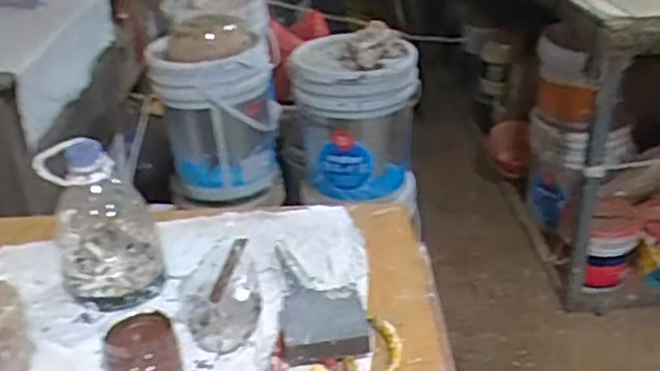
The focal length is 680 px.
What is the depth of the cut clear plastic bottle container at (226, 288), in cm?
67.4
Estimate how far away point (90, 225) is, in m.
0.675
